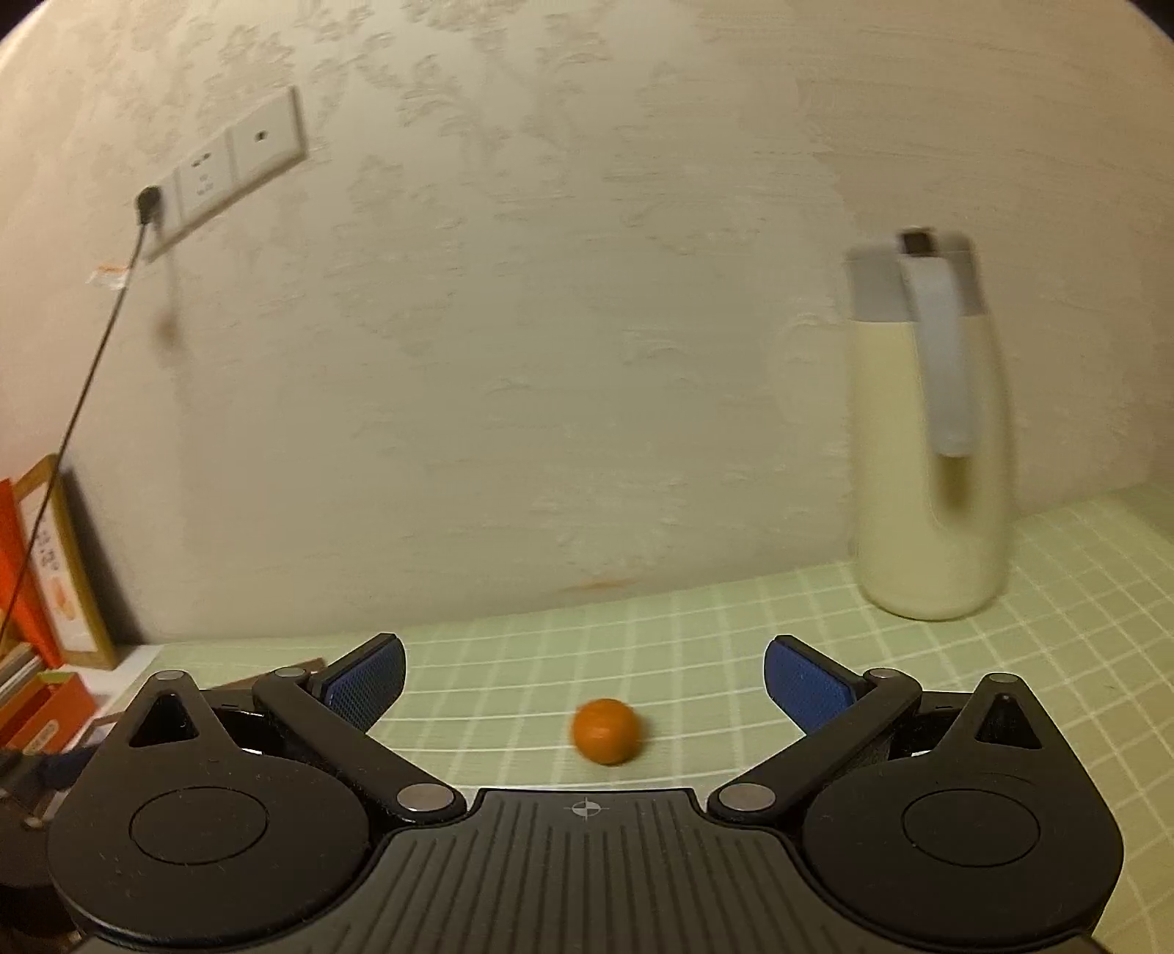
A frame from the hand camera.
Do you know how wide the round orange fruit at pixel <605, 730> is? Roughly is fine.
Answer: 0.04 m
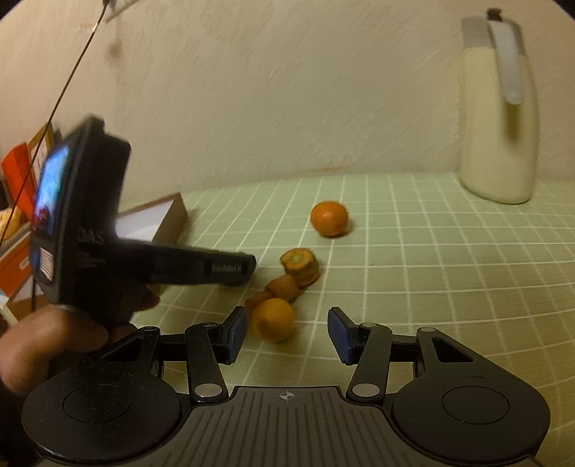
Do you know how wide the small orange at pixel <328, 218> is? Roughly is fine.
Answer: 0.04 m
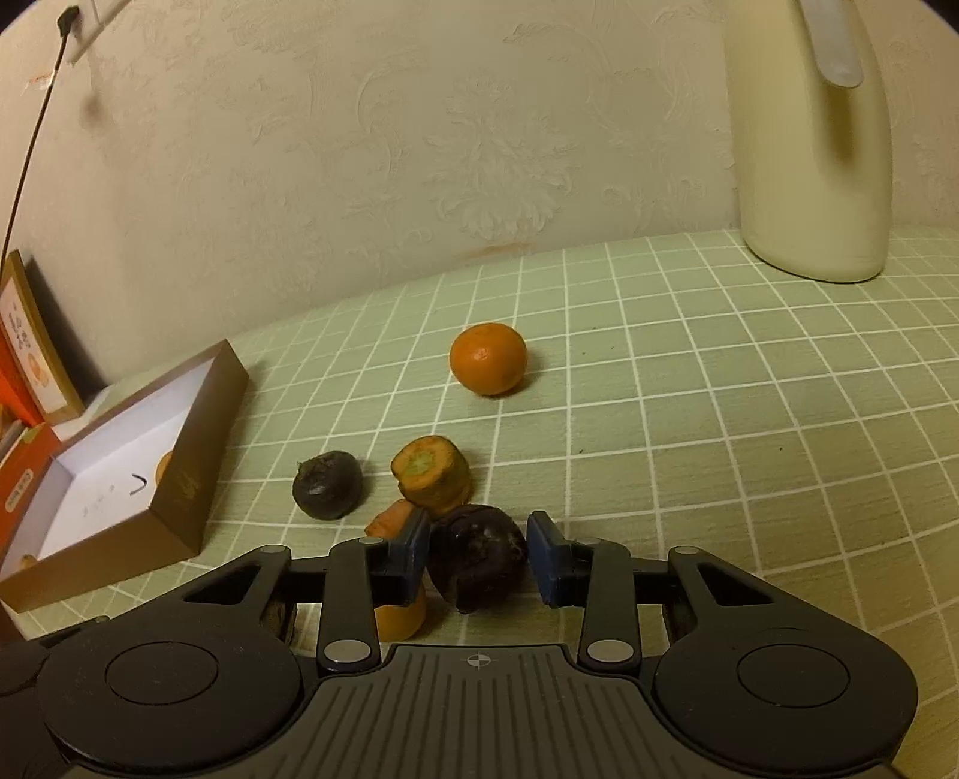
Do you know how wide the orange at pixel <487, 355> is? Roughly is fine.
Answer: 0.04 m
